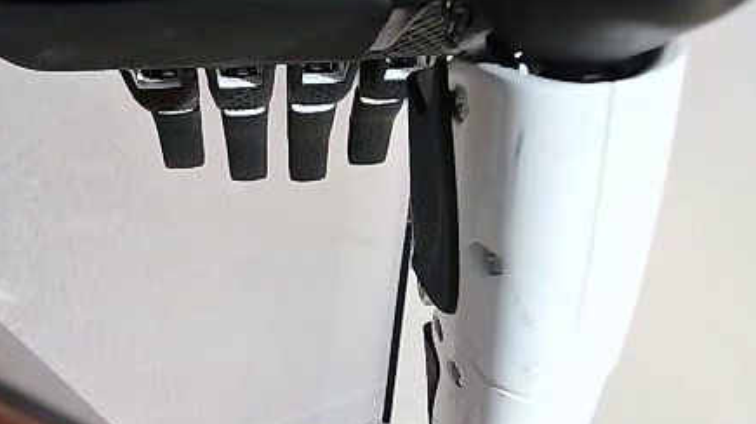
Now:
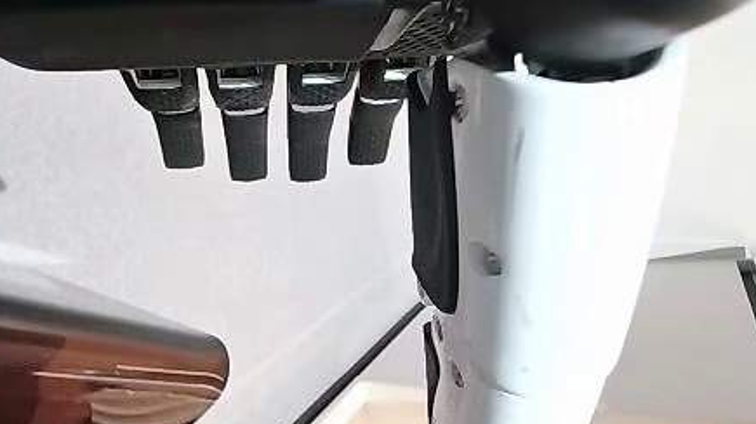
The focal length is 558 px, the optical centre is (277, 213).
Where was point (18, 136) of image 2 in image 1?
[17, 166]
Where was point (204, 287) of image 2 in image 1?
[134, 368]
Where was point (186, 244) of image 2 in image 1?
[134, 319]
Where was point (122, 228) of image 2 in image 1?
[78, 284]
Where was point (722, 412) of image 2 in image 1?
out of view
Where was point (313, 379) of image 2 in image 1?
out of view
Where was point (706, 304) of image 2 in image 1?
out of view
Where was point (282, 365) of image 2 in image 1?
out of view
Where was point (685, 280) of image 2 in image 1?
out of view
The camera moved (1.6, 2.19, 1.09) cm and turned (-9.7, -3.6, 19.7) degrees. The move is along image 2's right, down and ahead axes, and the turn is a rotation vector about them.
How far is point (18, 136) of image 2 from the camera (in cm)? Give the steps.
Match in image 1: (17, 166)
Lens distortion: small
Corrected for the turn = (17, 166) rotated by (9.7, 3.6, -19.7) degrees = (38, 158)
Parallax in y = 158 - 136 = 22 px
Pixels from centre = 158 - 213 = -55 px
Depth = (focal length × move down - pixels from centre × move ahead) / parallax = (558 × 2.19 - (-55) × 1.09) / 22 = (1222.02 - (-59.95)) / 22 = 1281.97 / 22 = 58.3 cm
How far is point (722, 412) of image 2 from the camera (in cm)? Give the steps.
Match in image 1: out of view, so can't triangulate
Depth ≈ 66.6 cm
